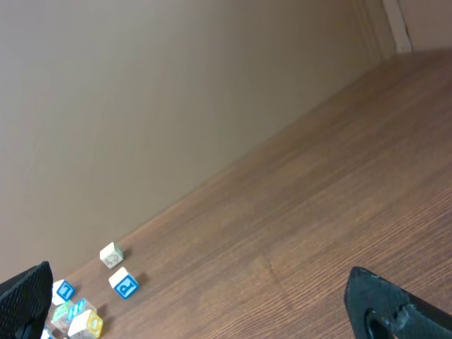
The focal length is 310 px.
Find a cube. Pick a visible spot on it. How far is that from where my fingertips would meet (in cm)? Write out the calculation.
Where the fingertips would meet: pixel (197, 280), depth ≈ 9.5 cm
Cube: pixel (122, 282), depth ≈ 45.1 cm
Forward = object depth - fingertip depth = 45.1 - 9.5 = 35.6 cm
Right of the fingertips ≈ -11.2 cm
Down from the fingertips ≈ 13.4 cm
Total distance = sqrt(forward^2 + right^2 + down^2) = sqrt(35.6^2 + (-11.2)^2 + 13.4^2) = 39.7 cm
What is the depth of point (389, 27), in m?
0.624
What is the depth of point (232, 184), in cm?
56.9
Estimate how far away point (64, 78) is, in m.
0.543
